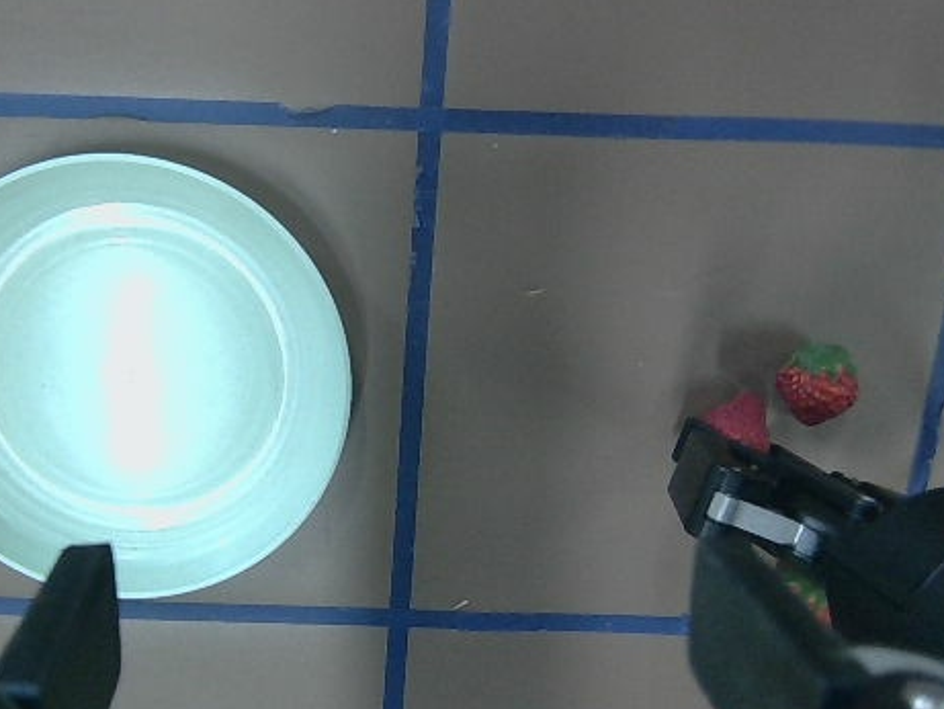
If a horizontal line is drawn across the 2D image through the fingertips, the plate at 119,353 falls above it.
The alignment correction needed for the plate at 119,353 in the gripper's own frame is 112 mm to the left and 26 mm down.
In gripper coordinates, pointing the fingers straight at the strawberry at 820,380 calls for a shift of 189 mm to the right and 33 mm down.
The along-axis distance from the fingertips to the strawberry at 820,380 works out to 249 mm.
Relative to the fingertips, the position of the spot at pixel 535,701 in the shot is lower.
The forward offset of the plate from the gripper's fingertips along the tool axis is 262 mm.
